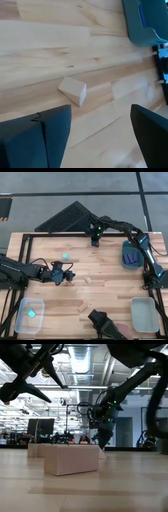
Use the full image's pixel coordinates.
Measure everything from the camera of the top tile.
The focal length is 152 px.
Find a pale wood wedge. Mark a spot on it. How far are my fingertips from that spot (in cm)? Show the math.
Where the fingertips would meet: pixel (101, 112), depth ≈ 11.0 cm
Pale wood wedge: pixel (73, 90), depth ≈ 25.6 cm
Forward = object depth − fingertip depth = 25.6 − 11.0 = 14.6 cm
Right of the fingertips ≈ -3.4 cm
Down from the fingertips ≈ -1.1 cm
Distance = √(forward² + right² + down²) = √(14.6² + (-3.4)² + (-1.1)²) = 15.0 cm
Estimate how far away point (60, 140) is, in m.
0.08
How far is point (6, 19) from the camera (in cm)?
21.4
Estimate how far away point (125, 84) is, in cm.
39.6
